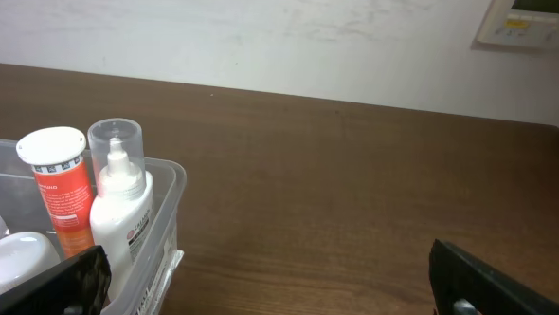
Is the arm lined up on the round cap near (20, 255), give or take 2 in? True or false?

false

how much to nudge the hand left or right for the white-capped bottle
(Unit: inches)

3.3 in left

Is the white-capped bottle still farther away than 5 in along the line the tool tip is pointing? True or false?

false

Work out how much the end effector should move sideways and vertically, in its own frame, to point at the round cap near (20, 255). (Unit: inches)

4.4 in left and 1.4 in down

